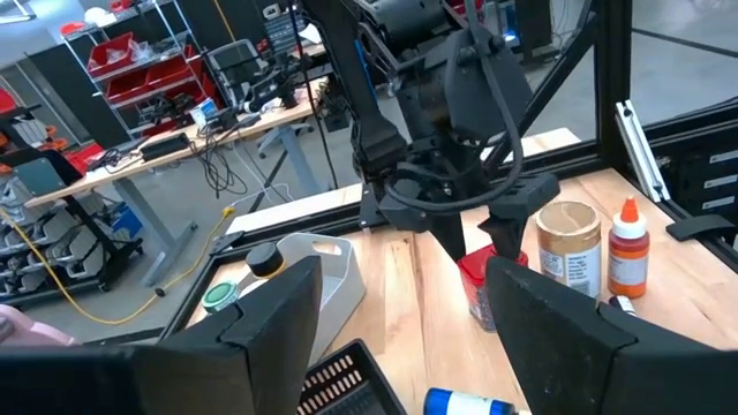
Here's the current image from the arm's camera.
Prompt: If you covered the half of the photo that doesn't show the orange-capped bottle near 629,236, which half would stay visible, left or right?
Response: Right.

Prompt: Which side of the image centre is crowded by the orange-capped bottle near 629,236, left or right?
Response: Right.

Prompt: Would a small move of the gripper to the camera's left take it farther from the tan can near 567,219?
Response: Yes.

